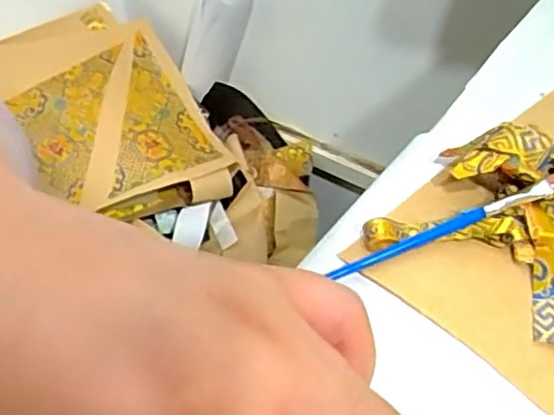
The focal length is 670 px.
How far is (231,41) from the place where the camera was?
72.2cm

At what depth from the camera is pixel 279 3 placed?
714 mm

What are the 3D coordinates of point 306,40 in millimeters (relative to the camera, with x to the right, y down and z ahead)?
(33, -185, 740)

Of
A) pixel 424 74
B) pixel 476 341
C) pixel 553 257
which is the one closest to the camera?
pixel 476 341

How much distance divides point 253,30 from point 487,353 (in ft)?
2.019

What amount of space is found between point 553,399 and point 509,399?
14 millimetres

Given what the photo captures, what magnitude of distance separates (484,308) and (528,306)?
0.052 feet

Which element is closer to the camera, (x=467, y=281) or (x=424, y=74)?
(x=467, y=281)

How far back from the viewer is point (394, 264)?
9.48 inches

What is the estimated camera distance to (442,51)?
63.4 cm

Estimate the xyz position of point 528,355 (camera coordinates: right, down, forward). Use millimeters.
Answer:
(83, 49, 214)

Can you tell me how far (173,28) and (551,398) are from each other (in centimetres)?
74.1

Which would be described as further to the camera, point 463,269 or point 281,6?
point 281,6

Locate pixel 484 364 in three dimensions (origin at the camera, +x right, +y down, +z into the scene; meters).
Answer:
(0.067, 0.050, 0.210)

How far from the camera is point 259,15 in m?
0.743

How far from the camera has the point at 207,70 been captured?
77.1cm

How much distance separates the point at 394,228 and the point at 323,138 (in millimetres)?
527

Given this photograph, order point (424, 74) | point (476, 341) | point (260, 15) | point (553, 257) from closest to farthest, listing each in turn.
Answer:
1. point (476, 341)
2. point (553, 257)
3. point (424, 74)
4. point (260, 15)

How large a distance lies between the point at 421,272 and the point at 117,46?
625mm

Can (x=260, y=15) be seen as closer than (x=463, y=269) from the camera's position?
No

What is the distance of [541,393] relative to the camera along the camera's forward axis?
0.671 feet

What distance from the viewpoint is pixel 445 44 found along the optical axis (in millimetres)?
625

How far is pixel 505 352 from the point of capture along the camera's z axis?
0.214 metres
